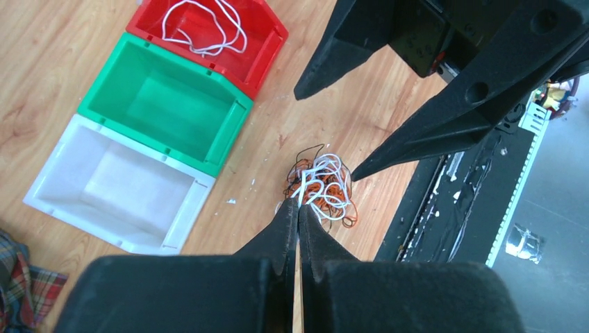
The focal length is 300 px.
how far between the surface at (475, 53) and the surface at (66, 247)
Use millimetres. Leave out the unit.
526
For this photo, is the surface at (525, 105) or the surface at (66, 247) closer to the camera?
surface at (66, 247)
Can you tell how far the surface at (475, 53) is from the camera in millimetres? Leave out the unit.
174
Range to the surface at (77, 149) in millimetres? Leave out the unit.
379
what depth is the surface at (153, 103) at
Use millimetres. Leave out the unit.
449
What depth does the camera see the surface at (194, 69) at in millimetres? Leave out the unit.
382
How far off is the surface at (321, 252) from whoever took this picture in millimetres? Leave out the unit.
82
